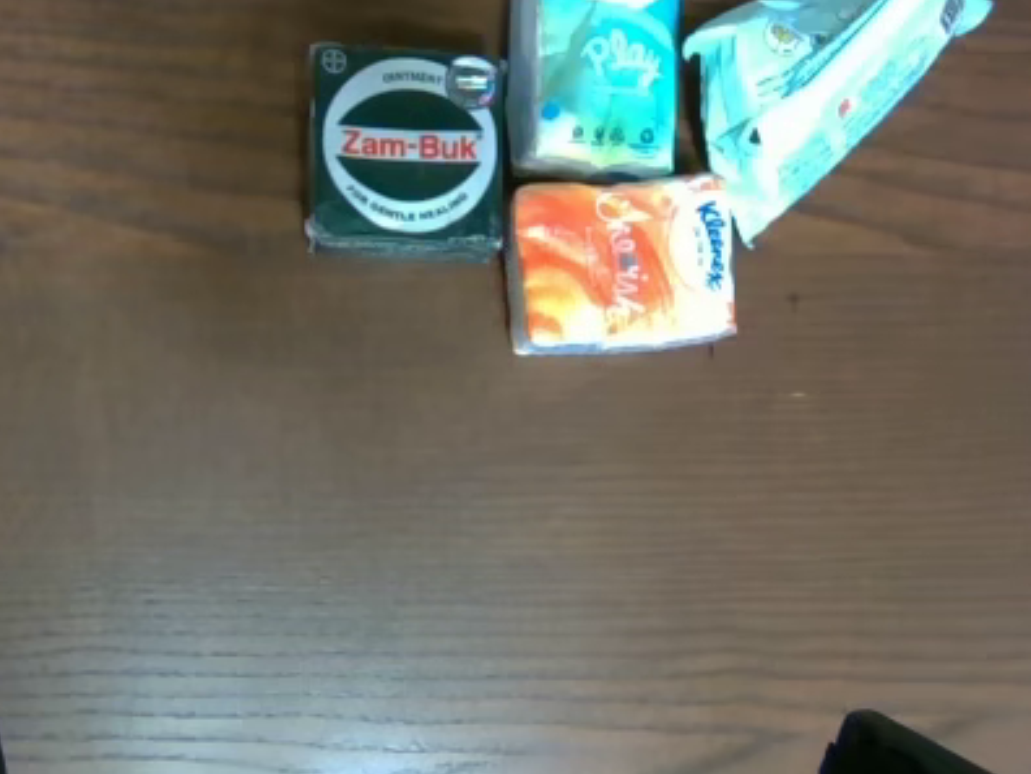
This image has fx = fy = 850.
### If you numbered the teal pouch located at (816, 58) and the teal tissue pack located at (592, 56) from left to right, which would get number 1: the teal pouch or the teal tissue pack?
The teal tissue pack

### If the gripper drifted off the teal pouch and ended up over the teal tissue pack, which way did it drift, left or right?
Left

